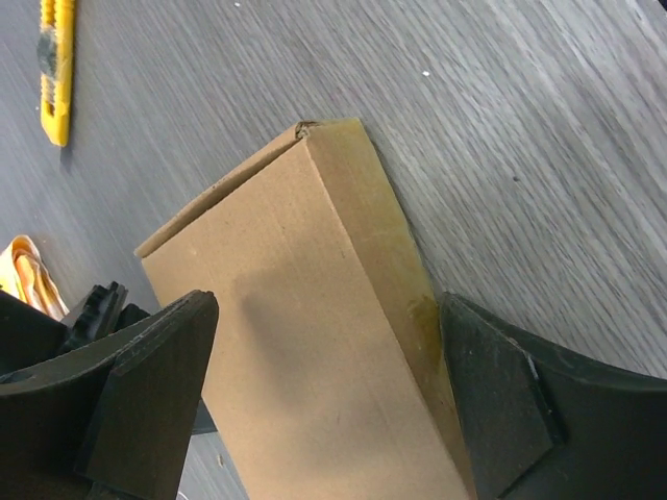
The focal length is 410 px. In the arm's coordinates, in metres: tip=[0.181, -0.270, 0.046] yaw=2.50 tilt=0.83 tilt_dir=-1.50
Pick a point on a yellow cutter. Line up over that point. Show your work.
Yellow cutter: at (56, 28)
Going straight down, the gripper lands at: (325, 302)
Gap right in the image: about -0.202 m
Gap up in the image: about 0.118 m
Image right, in the arm's axes = (cos(yaw), sin(yaw)) = (cos(2.50), sin(2.50)) = (-0.801, 0.598)
Image up, in the arm's axes = (-sin(yaw), cos(yaw)) = (-0.598, -0.801)
Move = gap right * image right + gap up * image up = -0.202 * (-0.801, 0.598) + 0.118 * (-0.598, -0.801) = (0.091, -0.215) m
Target = tip + move = (0.181, -0.270) + (0.091, -0.215) = (0.272, -0.485) m
Distance to move = sqrt(0.091^2 + (-0.215)^2) = 0.233 m
Lined up before the move (within 0.02 m)? 0.233 >= 0.02, so no
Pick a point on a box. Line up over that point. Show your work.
Box: at (327, 393)
Going straight down, the gripper lands at: (325, 302)
Gap right in the image: about 0.004 m
Gap up in the image: about -0.034 m
Image right, in the arm's axes = (cos(yaw), sin(yaw)) = (cos(2.50), sin(2.50)) = (-0.801, 0.598)
Image up, in the arm's axes = (-sin(yaw), cos(yaw)) = (-0.598, -0.801)
Move = gap right * image right + gap up * image up = 0.004 * (-0.801, 0.598) + (-0.034) * (-0.598, -0.801) = (0.017, 0.030) m
Target = tip + move = (0.181, -0.270) + (0.017, 0.030) = (0.198, -0.240) m
Distance to move = sqrt(0.017^2 + 0.030^2) = 0.034 m
Lined up before the move (within 0.02 m)? 0.034 >= 0.02, so no
